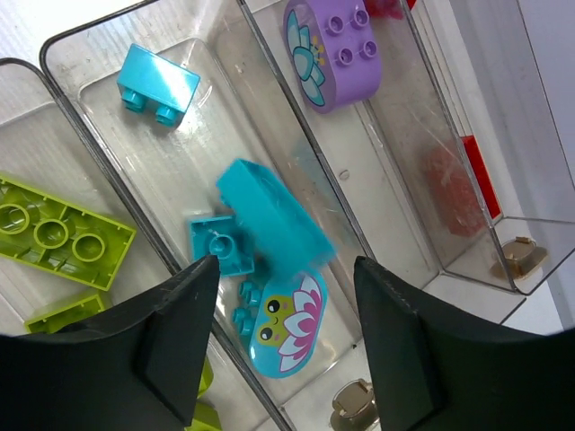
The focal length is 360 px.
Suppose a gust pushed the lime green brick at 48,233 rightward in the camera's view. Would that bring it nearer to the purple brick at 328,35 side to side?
yes
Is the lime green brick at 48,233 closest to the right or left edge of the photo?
left
